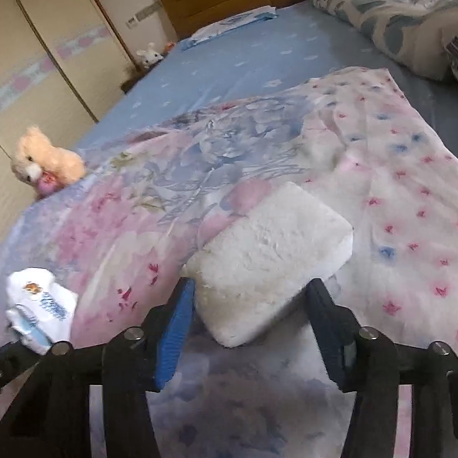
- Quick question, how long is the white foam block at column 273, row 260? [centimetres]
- It's 8.3 centimetres long.
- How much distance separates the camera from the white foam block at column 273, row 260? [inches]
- Its depth is about 4.7 inches.
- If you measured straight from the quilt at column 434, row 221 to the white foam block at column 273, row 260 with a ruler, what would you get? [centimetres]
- That's roughly 9.5 centimetres.
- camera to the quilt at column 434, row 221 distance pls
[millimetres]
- I'd say 121 millimetres.
